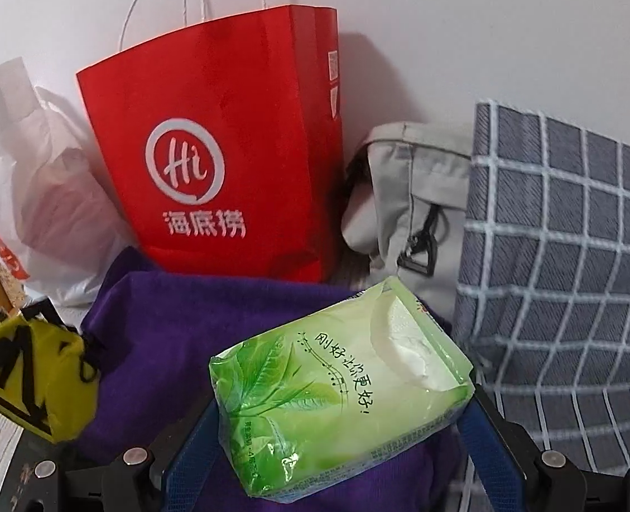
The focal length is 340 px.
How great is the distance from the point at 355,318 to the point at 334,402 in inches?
1.14

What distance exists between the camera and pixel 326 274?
0.346 metres

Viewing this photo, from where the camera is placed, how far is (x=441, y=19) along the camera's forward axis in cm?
26.4

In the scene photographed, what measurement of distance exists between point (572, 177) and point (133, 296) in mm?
430

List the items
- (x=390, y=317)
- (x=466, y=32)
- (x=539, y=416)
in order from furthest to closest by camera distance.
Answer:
(x=466, y=32), (x=539, y=416), (x=390, y=317)

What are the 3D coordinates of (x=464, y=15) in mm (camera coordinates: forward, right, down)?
(254, 137, -243)

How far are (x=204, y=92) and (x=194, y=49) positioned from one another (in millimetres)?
38

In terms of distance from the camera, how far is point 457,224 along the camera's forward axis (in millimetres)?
256

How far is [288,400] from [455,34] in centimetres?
34.9

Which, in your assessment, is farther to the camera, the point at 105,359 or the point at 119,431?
the point at 105,359

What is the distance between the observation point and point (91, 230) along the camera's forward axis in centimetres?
34.6

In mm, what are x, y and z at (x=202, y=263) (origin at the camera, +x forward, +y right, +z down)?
(359, -122, 6)

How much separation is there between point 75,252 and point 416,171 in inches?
14.65

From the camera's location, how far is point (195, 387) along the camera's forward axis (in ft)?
0.913

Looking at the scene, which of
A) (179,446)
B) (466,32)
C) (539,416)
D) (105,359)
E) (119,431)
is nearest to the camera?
(179,446)

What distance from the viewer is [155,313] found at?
345 mm

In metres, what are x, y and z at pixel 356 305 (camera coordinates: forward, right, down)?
(0.111, 0.013, 0.016)

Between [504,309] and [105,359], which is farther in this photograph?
[105,359]

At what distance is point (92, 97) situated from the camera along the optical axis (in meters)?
0.257

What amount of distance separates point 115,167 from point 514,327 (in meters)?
0.391

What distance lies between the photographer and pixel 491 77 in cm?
28.5

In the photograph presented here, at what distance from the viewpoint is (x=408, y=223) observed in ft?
0.941

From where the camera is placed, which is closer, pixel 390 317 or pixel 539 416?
pixel 390 317
